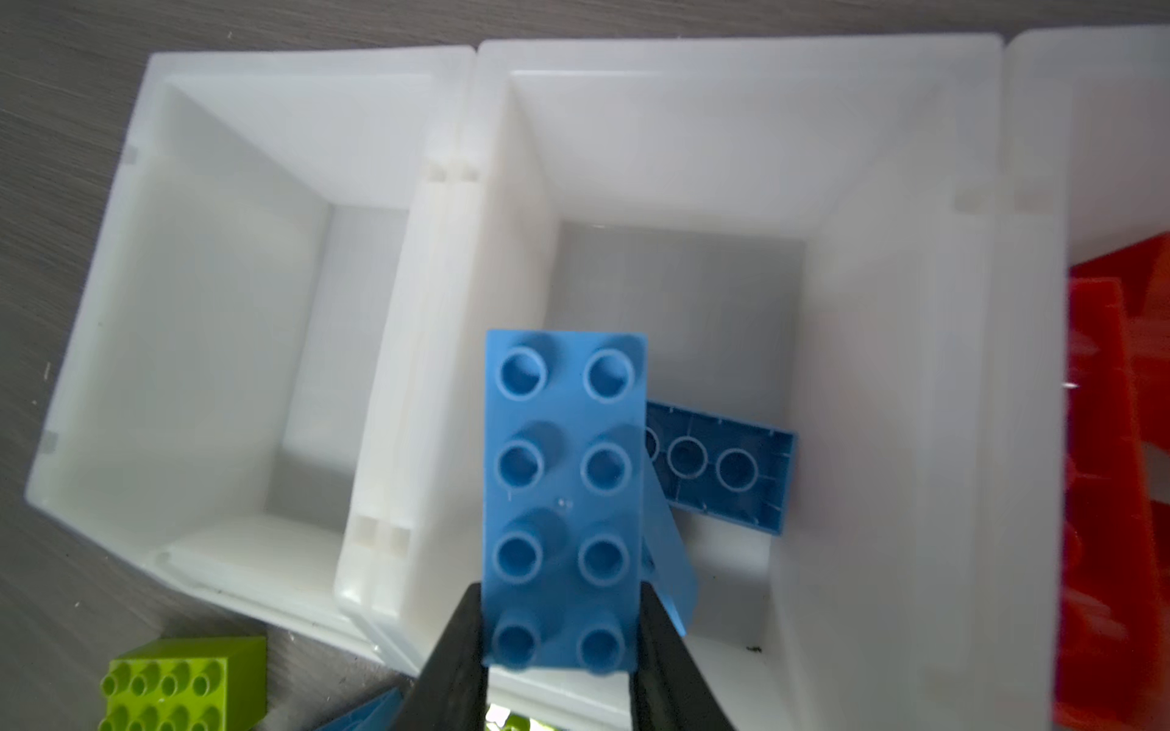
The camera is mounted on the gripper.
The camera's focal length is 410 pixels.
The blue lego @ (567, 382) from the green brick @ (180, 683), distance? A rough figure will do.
22 cm or so.

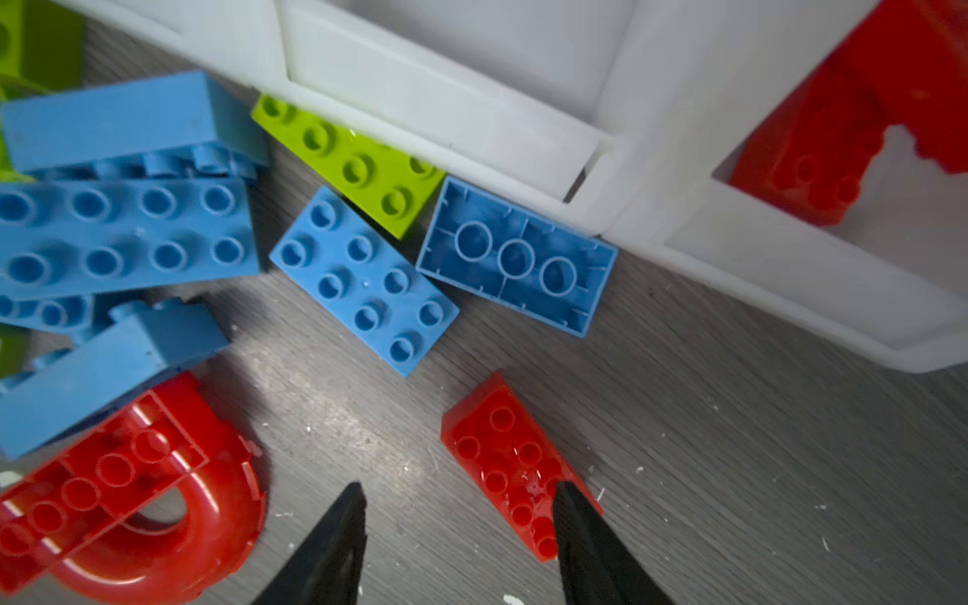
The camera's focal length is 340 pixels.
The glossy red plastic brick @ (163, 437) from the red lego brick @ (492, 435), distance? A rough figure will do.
12 cm or so.

